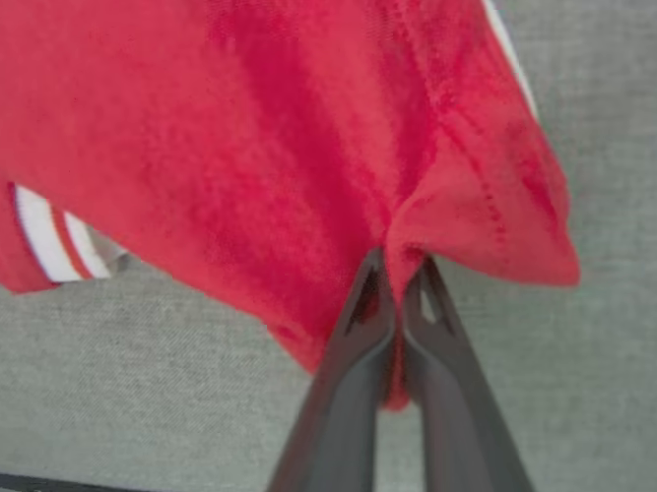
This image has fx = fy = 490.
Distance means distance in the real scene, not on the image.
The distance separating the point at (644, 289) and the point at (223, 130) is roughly 4.3 inches.
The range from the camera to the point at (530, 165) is 4.1 inches.
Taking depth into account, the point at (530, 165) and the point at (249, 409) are 4.1 inches apart.
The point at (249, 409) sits 5.8 inches from the camera.
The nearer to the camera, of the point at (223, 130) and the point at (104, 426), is the point at (223, 130).
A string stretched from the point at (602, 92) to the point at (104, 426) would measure 6.8 inches.
